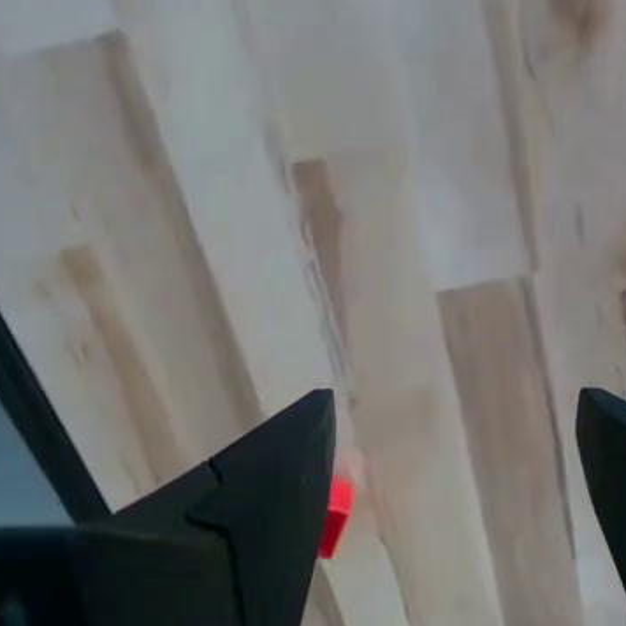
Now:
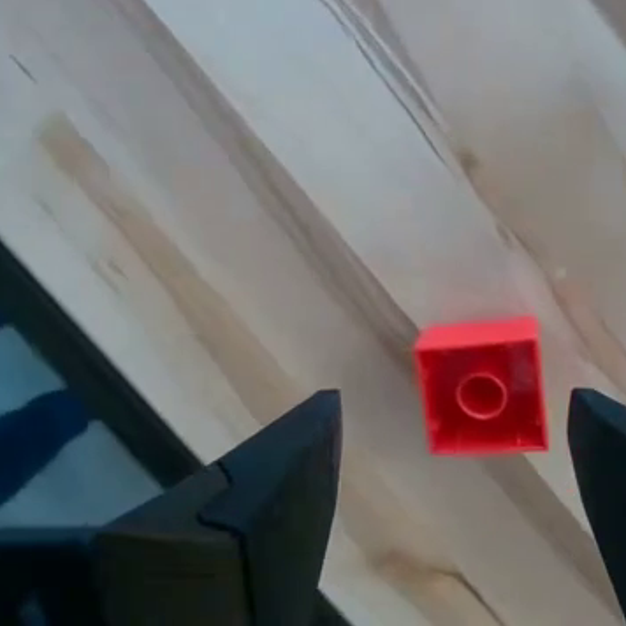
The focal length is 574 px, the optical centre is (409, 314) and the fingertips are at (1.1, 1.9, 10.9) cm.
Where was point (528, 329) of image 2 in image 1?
[347, 503]
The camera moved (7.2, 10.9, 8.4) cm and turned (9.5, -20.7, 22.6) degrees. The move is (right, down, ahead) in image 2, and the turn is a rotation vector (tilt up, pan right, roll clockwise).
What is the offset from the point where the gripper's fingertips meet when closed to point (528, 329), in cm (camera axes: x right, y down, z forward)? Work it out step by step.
Match in image 1: (347, 503)
Lens distortion: small
Without the rotation = (347, 503) rotated by (-9.5, 20.7, -22.6) degrees = (666, 595)
Parallax in y = 595 - 329 = 266 px
Pixels from centre = 595 - 314 = 281 px
Depth = (focal length * move down - pixels from centre * move ahead) / parallax = (574 * 10.9 - 281 * 8.4) / 266 = (6256.6 - 2360.4) / 266 = 3896.2 / 266 = 14.6 cm
Right of the camera = (x - centre x) * depth / focal length = (528 - 409) * 14.6 / 574 = 3.0 cm
Down from the camera = (y - centre y) * depth / focal length = (329 - 314) * 14.6 / 574 = 0.4 cm
Offset = (right, down, depth) - fingertips = (3.0, 0.4, 14.6) - (1.1, 1.9, 10.9) = (1.9, -1.5, 3.7) cm
If I closed now, would that point be between the fingertips? no
